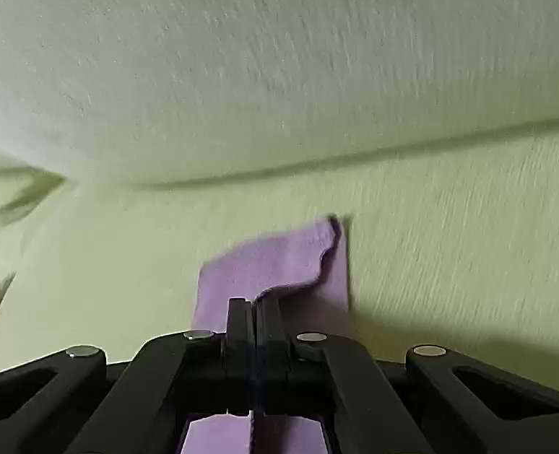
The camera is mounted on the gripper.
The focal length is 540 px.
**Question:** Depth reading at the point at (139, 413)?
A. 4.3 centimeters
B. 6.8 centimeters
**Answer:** B. 6.8 centimeters

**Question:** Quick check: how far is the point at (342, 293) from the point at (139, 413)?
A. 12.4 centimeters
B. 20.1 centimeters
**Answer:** A. 12.4 centimeters

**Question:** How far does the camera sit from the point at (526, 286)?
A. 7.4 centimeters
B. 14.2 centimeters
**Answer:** B. 14.2 centimeters

